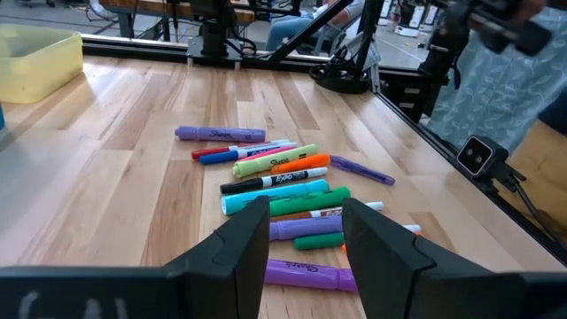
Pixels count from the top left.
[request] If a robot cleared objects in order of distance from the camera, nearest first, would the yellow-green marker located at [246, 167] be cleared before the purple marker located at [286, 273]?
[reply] No
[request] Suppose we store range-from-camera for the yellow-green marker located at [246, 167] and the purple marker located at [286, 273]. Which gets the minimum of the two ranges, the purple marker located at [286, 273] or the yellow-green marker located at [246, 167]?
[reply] The purple marker
